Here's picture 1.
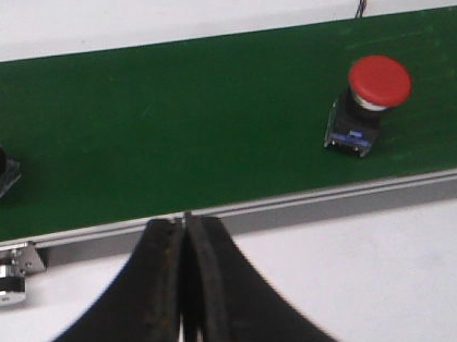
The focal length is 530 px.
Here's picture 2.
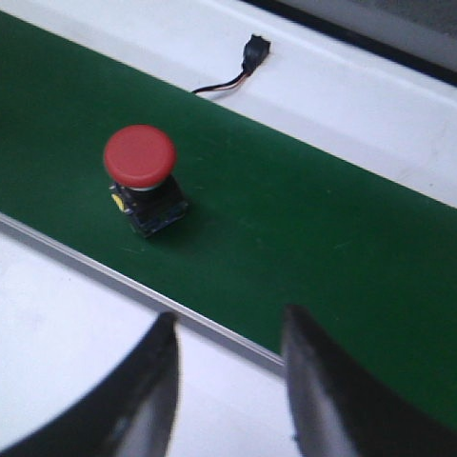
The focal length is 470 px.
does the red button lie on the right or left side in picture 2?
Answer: left
